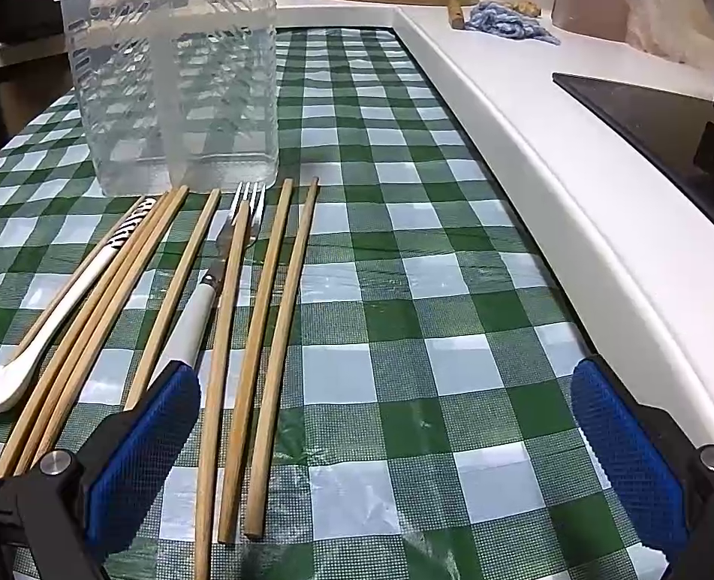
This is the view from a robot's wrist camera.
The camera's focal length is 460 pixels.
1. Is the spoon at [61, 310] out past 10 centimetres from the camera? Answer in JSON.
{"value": true}
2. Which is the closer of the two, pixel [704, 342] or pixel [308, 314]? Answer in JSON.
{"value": "pixel [704, 342]"}
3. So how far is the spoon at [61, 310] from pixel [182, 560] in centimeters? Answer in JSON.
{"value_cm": 15.0}
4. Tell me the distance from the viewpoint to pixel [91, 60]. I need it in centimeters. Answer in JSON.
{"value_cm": 23.9}
